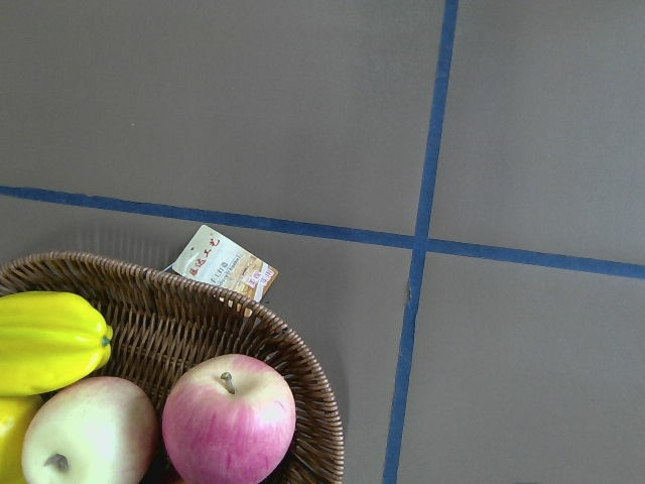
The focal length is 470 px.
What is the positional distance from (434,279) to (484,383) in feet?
0.274

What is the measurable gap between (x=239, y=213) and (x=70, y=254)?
122 mm

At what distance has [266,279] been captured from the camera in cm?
35.8

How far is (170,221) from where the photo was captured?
1.212 feet

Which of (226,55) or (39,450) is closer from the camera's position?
(39,450)

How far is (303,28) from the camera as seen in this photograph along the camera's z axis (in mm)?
370

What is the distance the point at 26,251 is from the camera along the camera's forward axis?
1.240 ft

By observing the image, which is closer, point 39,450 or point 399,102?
point 39,450

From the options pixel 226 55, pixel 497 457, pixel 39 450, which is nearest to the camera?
pixel 39 450

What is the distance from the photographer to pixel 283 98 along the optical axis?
1.206 ft

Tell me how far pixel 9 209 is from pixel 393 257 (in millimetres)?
315

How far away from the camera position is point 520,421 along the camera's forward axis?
338mm

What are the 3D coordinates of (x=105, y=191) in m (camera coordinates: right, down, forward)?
(-0.176, -0.040, 0.376)

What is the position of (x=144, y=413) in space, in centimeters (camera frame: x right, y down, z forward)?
(-12.1, 11.7, 31.4)

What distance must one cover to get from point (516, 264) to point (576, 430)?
0.126 meters

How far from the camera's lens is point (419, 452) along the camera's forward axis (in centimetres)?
34.3

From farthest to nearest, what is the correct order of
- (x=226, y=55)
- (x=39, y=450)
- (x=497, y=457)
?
(x=226, y=55), (x=497, y=457), (x=39, y=450)

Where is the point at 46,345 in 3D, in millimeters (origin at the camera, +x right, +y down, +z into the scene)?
(-180, 68, 302)

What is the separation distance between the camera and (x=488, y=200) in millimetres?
349

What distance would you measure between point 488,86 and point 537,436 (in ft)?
0.856

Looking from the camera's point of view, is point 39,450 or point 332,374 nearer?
point 39,450

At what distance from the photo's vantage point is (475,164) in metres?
0.351

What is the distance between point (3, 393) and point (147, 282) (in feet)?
0.375
